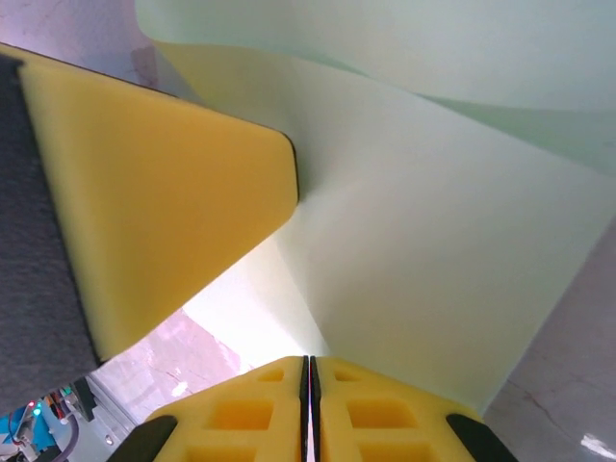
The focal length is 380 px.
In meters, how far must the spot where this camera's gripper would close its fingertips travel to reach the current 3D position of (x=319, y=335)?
0.010

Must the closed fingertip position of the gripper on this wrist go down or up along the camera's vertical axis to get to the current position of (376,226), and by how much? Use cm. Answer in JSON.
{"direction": "up", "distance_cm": 3.6}

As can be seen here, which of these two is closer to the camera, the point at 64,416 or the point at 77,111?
the point at 77,111

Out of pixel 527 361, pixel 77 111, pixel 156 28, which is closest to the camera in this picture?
pixel 77 111

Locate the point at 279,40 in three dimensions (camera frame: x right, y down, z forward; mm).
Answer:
(-4, -34, 67)

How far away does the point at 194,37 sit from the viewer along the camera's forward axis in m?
0.080

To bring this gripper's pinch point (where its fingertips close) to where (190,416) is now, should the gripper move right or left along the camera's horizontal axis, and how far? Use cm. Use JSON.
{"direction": "left", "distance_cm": 2.0}

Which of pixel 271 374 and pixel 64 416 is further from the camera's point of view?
pixel 64 416

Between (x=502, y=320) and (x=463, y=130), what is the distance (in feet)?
0.104

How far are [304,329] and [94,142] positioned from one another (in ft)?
0.229

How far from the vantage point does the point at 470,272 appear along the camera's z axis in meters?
0.062

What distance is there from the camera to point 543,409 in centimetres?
6.3

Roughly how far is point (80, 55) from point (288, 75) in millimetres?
81

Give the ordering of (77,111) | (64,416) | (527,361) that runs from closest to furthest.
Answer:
(77,111), (527,361), (64,416)

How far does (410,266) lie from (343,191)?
1.9 centimetres

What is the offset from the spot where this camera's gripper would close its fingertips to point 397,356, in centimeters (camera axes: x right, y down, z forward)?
(1.8, -0.9, -1.3)

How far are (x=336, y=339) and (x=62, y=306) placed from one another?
0.204ft

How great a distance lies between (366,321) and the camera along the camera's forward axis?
0.082 m

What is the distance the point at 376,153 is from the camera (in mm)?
64

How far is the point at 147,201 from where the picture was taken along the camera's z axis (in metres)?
0.045

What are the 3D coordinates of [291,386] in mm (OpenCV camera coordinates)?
(-2, 30, 72)

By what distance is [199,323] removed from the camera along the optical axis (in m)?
0.135

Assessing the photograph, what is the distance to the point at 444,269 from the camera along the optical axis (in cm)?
6.5

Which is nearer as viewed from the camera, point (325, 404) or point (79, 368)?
point (79, 368)

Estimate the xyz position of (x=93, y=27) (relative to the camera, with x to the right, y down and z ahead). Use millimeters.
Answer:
(-57, -56, 102)

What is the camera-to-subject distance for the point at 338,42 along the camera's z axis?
0.060m
